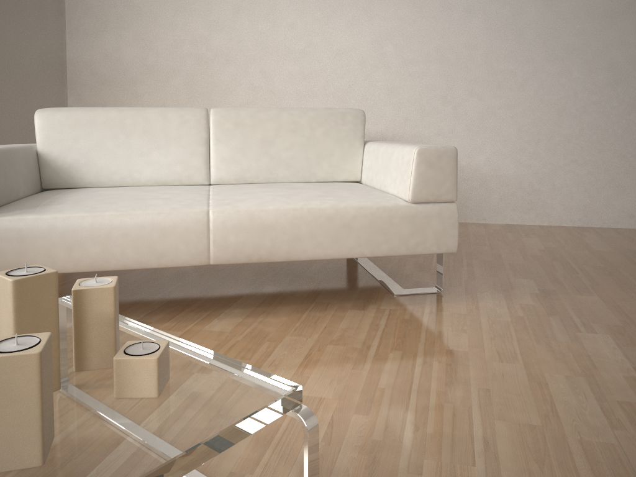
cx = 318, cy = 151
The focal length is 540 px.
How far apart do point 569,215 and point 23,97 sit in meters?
3.87

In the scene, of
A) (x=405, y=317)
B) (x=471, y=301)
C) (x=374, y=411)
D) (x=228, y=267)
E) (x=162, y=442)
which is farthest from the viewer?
(x=228, y=267)

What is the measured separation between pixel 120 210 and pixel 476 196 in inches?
100

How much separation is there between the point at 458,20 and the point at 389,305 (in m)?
2.29

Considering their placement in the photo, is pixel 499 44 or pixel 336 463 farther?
pixel 499 44

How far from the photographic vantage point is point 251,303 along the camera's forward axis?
2.00 m

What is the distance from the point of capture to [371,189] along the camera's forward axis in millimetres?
2222

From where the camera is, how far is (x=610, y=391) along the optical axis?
4.34 feet

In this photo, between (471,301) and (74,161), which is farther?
(74,161)

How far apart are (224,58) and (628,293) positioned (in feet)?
9.78

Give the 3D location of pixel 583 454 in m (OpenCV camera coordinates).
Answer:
(0.52, 0.60, 1.07)

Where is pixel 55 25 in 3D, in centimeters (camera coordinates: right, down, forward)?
(-205, -98, 425)

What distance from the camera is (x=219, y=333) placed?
1712 millimetres

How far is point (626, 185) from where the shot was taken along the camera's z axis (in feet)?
11.2

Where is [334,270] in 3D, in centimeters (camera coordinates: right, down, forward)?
(7, 54, 246)

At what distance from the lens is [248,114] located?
2.48 meters

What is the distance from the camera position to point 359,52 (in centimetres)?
380

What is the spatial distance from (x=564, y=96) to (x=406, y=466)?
2988mm

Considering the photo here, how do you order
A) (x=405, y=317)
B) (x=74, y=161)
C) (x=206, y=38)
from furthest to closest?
(x=206, y=38) > (x=74, y=161) > (x=405, y=317)

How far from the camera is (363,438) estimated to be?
1129mm

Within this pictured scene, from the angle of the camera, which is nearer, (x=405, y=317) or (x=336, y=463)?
(x=336, y=463)

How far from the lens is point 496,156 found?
11.8 ft

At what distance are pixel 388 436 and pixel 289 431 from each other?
0.21 meters
